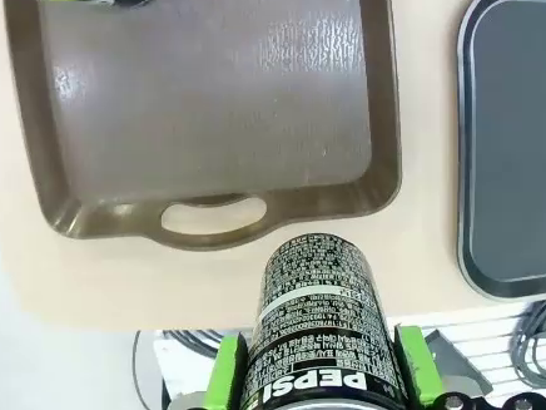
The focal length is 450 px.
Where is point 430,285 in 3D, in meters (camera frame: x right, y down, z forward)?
(0.134, 0.069, 0.369)

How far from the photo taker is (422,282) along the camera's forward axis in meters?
0.37

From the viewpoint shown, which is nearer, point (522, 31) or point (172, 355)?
point (522, 31)

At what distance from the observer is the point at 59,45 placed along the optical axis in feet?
1.05

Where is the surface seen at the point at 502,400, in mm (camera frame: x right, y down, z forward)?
(356, 305, 600)

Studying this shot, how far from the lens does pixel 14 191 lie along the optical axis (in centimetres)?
37.3

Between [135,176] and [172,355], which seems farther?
[172,355]

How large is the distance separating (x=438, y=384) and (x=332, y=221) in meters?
0.25

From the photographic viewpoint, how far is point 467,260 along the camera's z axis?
0.35 m

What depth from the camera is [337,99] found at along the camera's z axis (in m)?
0.32

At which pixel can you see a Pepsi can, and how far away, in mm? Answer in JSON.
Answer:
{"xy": [322, 325], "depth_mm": 128}

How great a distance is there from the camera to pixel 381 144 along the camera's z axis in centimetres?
32.6

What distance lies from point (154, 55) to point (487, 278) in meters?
0.33

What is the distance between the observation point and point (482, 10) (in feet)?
0.94

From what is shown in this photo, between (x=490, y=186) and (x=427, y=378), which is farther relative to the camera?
(x=490, y=186)

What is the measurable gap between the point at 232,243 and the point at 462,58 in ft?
0.71

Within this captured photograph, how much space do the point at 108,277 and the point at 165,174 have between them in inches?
4.70

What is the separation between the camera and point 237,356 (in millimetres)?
134
